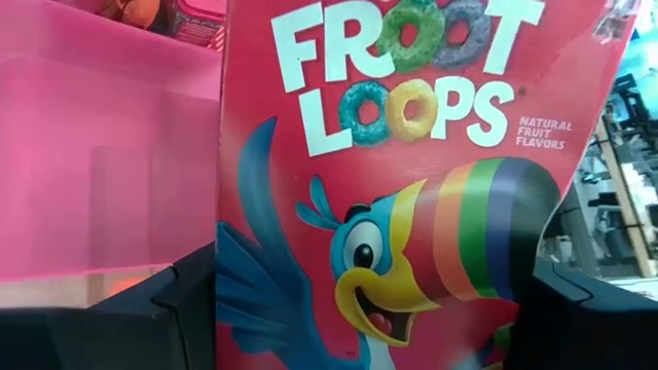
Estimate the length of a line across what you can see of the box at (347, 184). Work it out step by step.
True size ~ 6.3 cm
Edge pixels: (220, 184), (571, 184)
Size in pixels = 571 - 220 = 351 px
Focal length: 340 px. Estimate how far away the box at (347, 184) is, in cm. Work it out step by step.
Distance = focal length * true size / size in pixels = 340 * 6.3 / 351 = 6.1 cm
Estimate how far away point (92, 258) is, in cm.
25.9
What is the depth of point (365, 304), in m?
0.064
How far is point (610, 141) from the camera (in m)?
2.315
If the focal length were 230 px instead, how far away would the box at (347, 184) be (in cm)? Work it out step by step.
Distance = focal length * true size / size in pixels = 230 * 6.3 / 351 = 4.1 cm
